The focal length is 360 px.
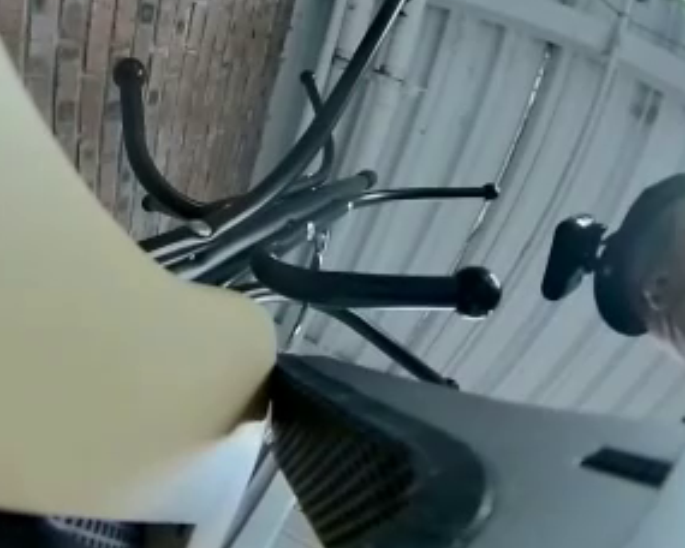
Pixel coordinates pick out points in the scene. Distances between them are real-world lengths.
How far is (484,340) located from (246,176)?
1429mm

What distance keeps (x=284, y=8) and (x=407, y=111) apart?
2.323ft

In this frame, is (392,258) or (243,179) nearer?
(243,179)

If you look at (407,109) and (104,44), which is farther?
(407,109)

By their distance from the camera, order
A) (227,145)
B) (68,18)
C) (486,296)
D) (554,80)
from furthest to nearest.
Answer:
(554,80) → (227,145) → (68,18) → (486,296)

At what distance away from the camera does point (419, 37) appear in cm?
136.3

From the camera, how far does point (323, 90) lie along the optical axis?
3.826 feet

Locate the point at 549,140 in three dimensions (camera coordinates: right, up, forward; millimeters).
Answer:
(890, 500, 1455)

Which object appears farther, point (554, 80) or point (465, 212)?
point (465, 212)

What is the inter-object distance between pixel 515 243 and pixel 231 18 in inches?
59.02

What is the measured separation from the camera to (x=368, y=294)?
16.1cm

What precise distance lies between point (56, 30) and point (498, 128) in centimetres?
159.6

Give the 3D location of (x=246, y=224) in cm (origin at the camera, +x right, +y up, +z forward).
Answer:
(-5.0, 2.5, 18.9)

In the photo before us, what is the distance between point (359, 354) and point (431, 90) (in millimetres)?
1438

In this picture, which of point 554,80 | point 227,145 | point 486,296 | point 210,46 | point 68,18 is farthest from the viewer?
point 554,80

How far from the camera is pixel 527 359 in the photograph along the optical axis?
1.943m

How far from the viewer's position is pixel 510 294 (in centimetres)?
180.3

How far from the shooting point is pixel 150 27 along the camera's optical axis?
0.545m

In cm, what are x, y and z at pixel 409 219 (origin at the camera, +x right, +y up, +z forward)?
(31.9, 24.5, 175.2)

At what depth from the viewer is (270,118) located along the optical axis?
4.386ft

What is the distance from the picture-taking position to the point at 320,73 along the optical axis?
1.135 metres

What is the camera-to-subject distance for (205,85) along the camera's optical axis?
2.723 ft

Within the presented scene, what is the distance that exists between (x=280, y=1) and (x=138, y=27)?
653mm
